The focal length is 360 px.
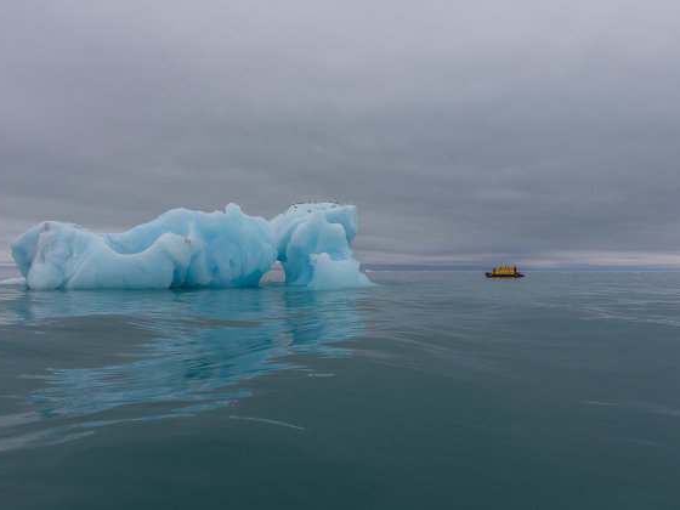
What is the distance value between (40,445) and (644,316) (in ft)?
44.6

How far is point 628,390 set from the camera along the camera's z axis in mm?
4313

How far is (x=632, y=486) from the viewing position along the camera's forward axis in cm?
239

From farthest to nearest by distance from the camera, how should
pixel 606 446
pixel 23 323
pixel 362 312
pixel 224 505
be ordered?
pixel 362 312, pixel 23 323, pixel 606 446, pixel 224 505

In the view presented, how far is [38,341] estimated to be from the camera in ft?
19.1

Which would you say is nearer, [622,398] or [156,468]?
[156,468]

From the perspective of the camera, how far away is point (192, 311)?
1074 cm

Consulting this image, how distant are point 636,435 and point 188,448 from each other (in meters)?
3.65

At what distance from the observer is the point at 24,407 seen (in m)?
3.32

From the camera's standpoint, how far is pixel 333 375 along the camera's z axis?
4.55 metres

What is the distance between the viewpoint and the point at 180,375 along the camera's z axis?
14.7 feet

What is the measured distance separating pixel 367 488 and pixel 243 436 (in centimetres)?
110

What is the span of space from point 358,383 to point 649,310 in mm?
12842

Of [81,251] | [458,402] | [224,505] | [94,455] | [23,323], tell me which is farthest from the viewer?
[81,251]

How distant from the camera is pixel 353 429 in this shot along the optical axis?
3.09m

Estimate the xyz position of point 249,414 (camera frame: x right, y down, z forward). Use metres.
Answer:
(-0.83, 1.46, 3.26)

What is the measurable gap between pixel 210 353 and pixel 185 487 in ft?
12.0

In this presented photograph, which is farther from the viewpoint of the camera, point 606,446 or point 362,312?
point 362,312

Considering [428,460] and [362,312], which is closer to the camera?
[428,460]

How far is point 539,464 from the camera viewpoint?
2.62m

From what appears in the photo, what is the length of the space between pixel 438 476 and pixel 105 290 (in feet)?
65.0

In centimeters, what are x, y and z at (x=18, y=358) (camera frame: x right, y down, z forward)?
(-453, 147, 496)

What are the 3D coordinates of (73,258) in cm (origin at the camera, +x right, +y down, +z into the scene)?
(-1375, 18, 1823)
